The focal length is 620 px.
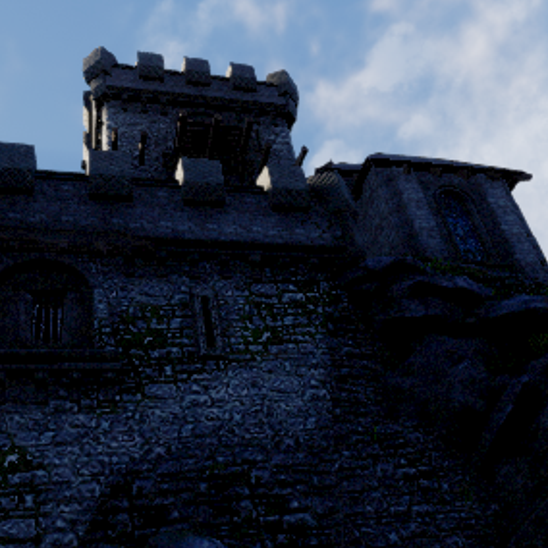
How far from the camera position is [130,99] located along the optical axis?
3380cm

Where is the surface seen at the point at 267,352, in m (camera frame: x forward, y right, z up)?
(18.17, -0.20, -2.36)

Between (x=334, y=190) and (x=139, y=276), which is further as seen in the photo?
(x=334, y=190)

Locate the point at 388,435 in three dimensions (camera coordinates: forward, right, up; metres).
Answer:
(16.78, 3.20, -4.51)

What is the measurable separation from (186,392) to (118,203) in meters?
7.01

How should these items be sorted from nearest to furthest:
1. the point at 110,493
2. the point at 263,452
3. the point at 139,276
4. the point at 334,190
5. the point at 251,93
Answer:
1. the point at 110,493
2. the point at 263,452
3. the point at 139,276
4. the point at 334,190
5. the point at 251,93

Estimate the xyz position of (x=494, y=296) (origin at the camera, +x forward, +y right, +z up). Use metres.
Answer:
(20.30, 7.14, -0.81)

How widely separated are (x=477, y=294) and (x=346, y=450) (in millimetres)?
6829

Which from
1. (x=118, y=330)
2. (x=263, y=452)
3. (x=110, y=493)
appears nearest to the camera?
(x=110, y=493)

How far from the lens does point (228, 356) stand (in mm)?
17758

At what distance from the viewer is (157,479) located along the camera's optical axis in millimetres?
14414

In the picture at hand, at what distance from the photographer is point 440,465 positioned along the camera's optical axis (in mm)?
16224

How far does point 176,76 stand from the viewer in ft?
117

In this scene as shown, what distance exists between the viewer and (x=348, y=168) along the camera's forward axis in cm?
2996

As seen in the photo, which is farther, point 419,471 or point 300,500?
point 419,471

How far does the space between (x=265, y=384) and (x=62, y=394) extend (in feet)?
18.1

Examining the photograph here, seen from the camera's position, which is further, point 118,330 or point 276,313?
point 276,313

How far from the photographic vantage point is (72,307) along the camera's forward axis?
18.0 meters

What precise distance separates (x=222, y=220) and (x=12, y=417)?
30.4ft

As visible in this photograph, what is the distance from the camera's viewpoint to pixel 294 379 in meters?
17.7

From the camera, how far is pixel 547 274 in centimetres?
2323

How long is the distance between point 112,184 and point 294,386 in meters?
8.68

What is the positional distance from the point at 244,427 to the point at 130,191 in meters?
8.62
